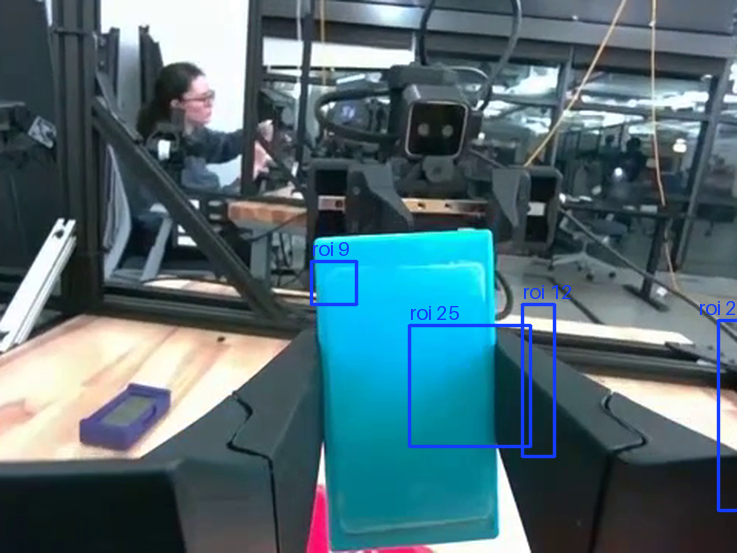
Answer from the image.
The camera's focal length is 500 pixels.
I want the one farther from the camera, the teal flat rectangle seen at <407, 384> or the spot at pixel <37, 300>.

the spot at pixel <37, 300>

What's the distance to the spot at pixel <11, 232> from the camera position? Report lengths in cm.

approx. 275.4 centimetres

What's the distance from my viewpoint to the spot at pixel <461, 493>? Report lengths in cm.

approx. 9.4 centimetres

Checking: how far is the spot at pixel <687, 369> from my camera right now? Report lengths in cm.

approx. 53.0 centimetres

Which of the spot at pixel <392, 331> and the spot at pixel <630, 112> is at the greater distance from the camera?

the spot at pixel <630, 112>

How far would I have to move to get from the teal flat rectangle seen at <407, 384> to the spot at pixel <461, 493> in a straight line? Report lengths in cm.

approx. 2.3 centimetres

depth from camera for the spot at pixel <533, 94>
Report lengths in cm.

approx. 416.7 centimetres

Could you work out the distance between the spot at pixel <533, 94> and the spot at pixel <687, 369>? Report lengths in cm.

approx. 411.8 centimetres

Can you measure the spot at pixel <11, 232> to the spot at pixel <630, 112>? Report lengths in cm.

approx. 444.3 centimetres

